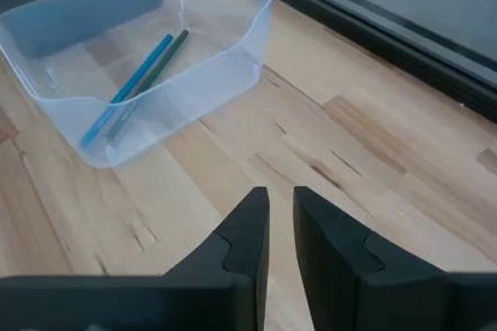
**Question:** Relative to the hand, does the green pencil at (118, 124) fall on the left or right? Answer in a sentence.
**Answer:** Relative to the end effector, the green pencil at (118, 124) falls on the left.

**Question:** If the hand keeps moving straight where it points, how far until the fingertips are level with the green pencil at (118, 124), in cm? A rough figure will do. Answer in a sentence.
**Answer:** The forward offset of the green pencil at (118, 124) from the gripper's fingertips along the approach axis is 15 centimeters.

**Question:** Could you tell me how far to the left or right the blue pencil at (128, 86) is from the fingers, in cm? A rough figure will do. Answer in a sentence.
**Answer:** Centering the tool tip on the blue pencil at (128, 86) calls for a sideways translation of 12 centimeters left.

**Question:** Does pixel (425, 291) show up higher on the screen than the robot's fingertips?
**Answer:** No.

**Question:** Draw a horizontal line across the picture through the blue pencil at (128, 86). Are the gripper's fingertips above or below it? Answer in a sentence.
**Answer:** In the picture, the gripper's fingertips are below the blue pencil at (128, 86).

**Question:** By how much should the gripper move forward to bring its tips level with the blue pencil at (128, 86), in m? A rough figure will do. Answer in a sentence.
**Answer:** Counting only the direction the gripper points, the blue pencil at (128, 86) is ahead of the jaw tips by 0.23 meters.

